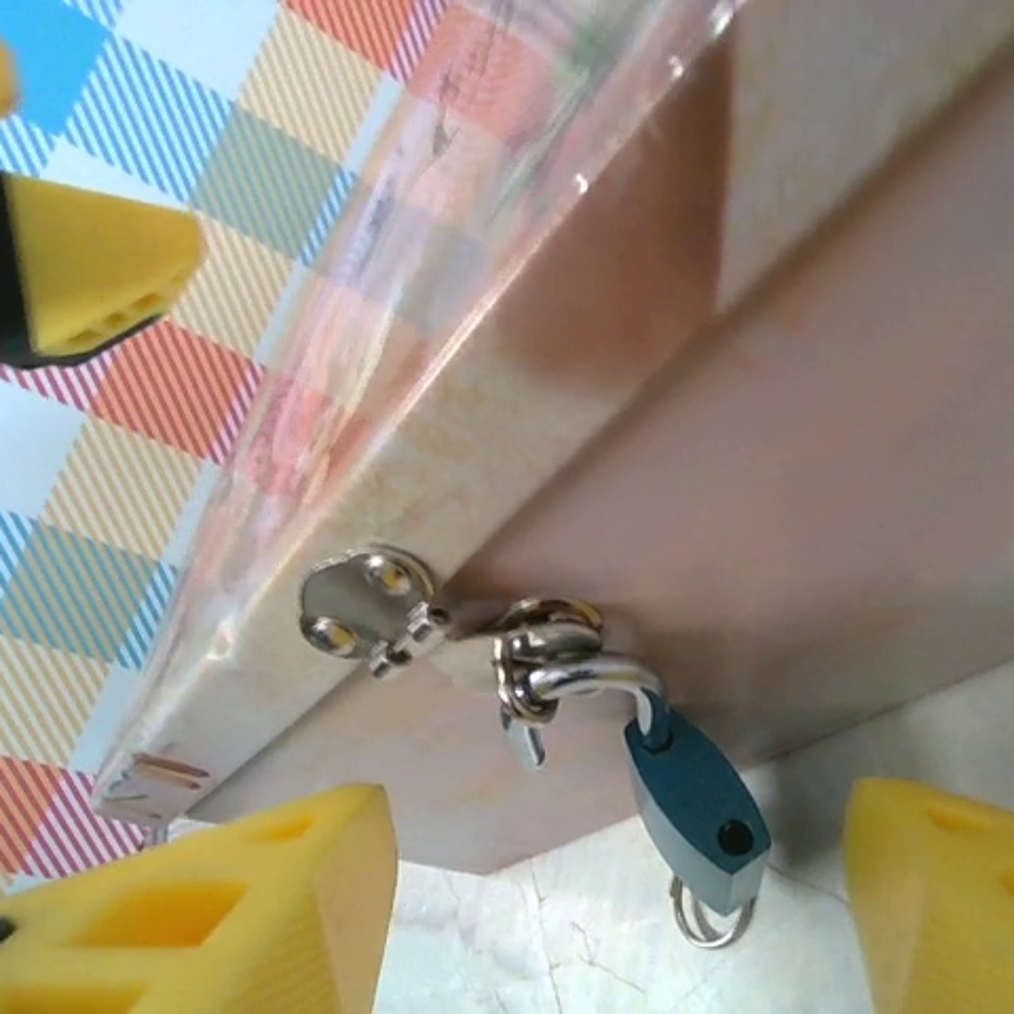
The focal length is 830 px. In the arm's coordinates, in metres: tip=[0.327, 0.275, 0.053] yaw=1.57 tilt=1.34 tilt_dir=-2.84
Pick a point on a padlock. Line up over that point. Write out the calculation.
Padlock: at (693, 799)
Where the gripper would land: (770, 866)
Gap right in the picture ≈ -0.007 m
Gap up in the picture ≈ 0.010 m
Picture right, in the arm's axes = (cos(yaw), sin(yaw)) = (cos(1.57), sin(1.57)) = (0.001, 1.000)
Picture up, in the arm's axes = (-sin(yaw), cos(yaw)) = (-1.000, 0.001)
Move = gap right × picture right + gap up × picture up = -0.007 × (0.001, 1.000) + 0.010 × (-1.000, 0.001) = (-0.010, -0.007) m
Target = tip + move = (0.327, 0.275) + (-0.010, -0.007) = (0.317, 0.268) m
Length of the move = √((-0.010)² + (-0.007)²) = 0.012 m
Lined up to begin with (within 0.02 m)? 0.012 < 0.02, so yes
